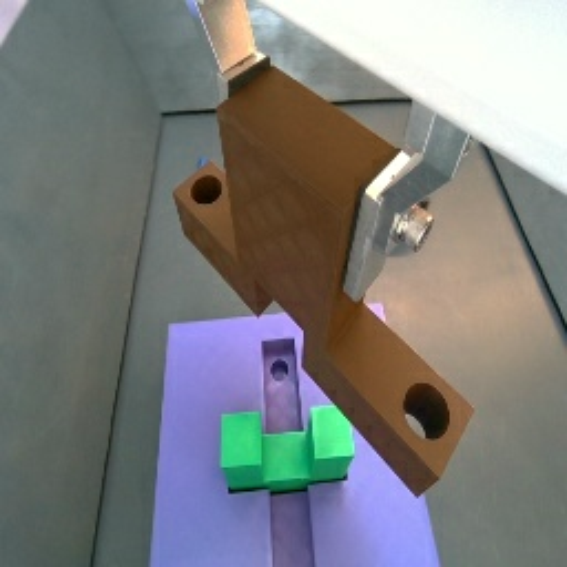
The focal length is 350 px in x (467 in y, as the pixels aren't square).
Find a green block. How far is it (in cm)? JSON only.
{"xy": [240, 435], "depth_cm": 26.4}
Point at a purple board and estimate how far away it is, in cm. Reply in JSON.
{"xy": [213, 368], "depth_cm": 34.6}
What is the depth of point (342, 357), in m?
0.177
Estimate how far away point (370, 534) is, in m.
0.281
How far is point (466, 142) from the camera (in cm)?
9.0
